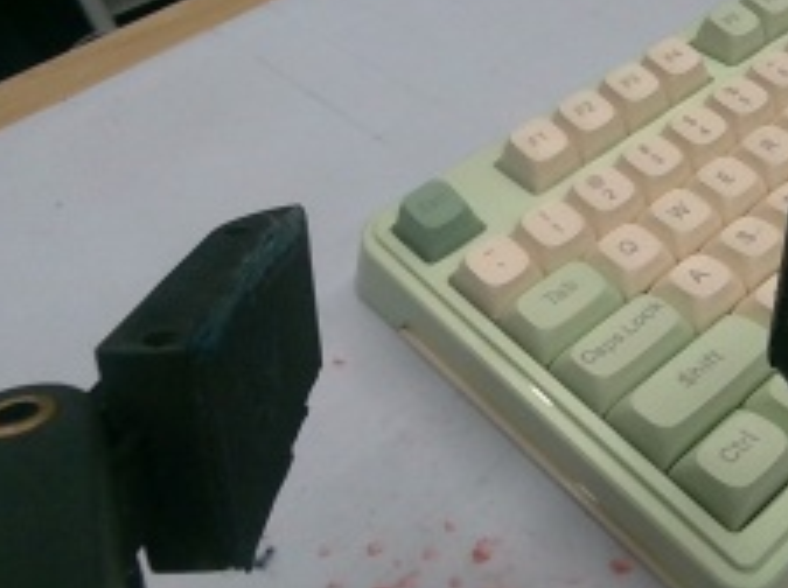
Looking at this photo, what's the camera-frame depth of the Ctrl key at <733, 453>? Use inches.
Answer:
about 6.0 in
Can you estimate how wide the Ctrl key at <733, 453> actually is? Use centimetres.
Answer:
about 2.3 cm
